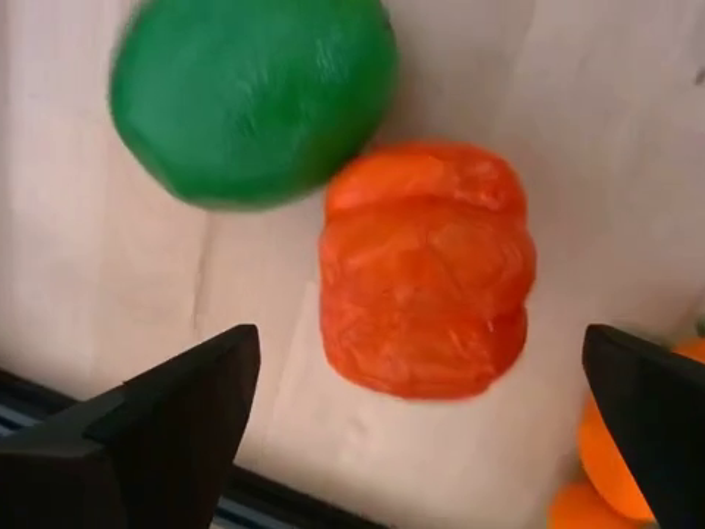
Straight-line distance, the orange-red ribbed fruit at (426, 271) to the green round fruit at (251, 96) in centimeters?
5.9 centimetres
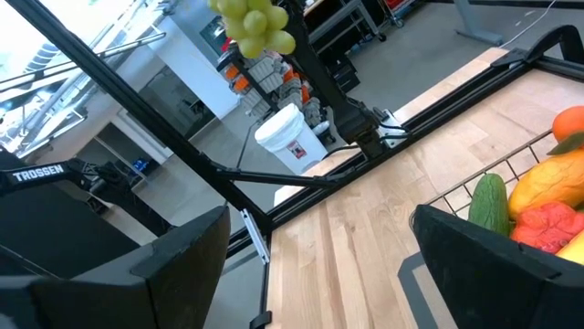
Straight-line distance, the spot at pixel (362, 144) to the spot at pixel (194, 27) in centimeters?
521.3 centimetres
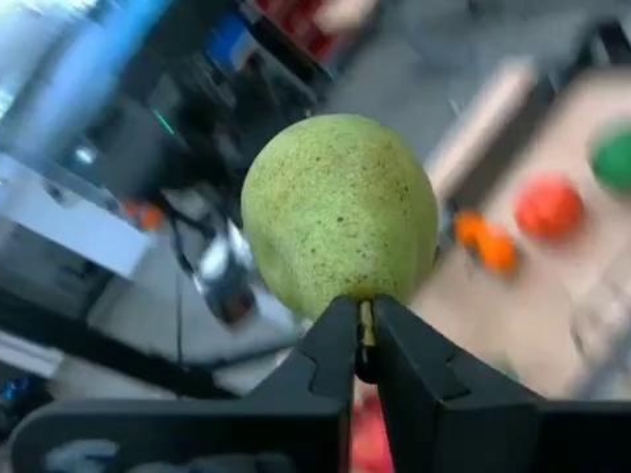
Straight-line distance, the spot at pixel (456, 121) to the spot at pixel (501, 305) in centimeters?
205.7 centimetres
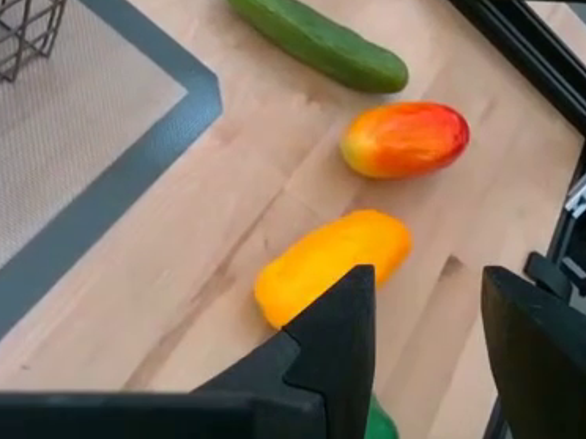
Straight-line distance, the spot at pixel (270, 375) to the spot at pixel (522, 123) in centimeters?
50.9 centimetres
